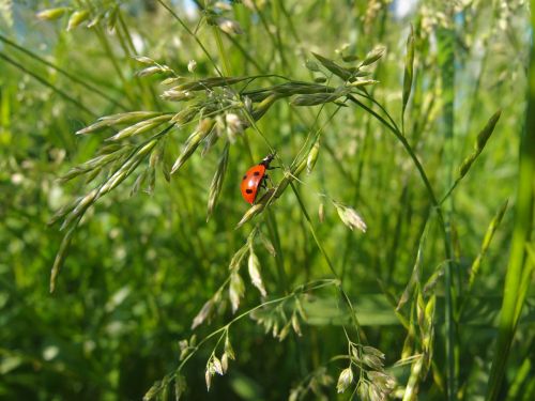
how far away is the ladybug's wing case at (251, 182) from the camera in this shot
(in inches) 5.8 in
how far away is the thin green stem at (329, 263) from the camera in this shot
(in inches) 5.1 in
